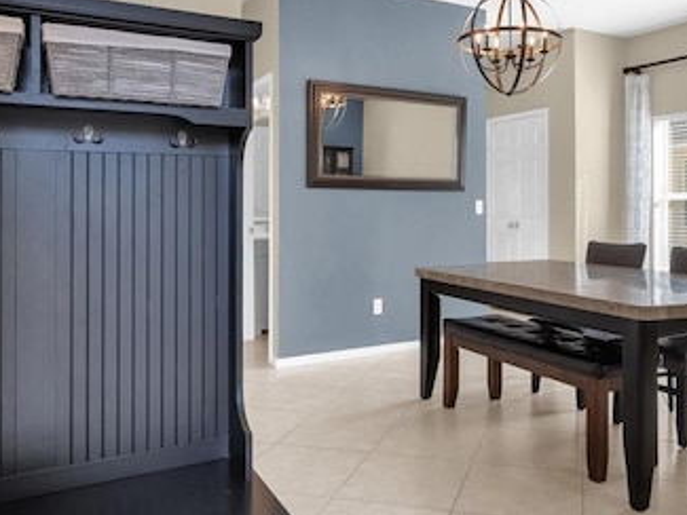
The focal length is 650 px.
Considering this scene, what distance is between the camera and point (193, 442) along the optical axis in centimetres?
131

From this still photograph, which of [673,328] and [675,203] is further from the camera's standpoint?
[675,203]

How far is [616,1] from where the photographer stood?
15.4 feet

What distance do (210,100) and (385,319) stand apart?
381cm

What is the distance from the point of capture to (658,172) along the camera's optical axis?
557cm

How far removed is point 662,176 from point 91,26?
554cm

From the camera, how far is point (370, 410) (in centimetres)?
358

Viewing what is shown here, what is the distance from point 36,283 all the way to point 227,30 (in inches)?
21.3

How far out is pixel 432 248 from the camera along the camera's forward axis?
4968 mm

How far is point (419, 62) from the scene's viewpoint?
4.81 m

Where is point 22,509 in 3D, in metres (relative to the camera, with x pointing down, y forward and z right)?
(0.39, 1.15, -0.49)

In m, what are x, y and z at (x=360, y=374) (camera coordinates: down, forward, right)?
(0.74, 4.30, 0.13)

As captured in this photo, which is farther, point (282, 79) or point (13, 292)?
point (282, 79)

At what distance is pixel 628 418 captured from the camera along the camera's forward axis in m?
2.32

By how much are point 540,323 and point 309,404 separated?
1331 mm

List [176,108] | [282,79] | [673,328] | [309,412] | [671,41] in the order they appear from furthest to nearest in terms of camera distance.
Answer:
[671,41], [282,79], [309,412], [673,328], [176,108]

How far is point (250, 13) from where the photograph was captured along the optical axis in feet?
16.5

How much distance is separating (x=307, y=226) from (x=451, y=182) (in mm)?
1219

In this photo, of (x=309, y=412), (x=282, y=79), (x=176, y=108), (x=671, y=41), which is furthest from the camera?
(x=671, y=41)

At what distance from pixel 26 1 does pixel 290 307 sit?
3567mm

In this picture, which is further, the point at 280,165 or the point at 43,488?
the point at 280,165

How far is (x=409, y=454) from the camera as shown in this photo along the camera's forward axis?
295 cm

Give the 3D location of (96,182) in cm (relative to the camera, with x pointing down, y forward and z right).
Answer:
(-14, 121, -43)
